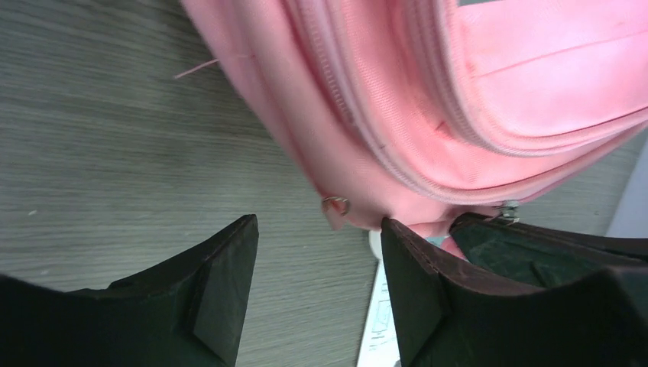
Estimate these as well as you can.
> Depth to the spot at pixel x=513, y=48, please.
0.114 m.
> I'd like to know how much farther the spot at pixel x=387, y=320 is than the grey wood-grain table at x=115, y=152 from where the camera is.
0.150 m.
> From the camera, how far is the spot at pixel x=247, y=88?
0.115 m.
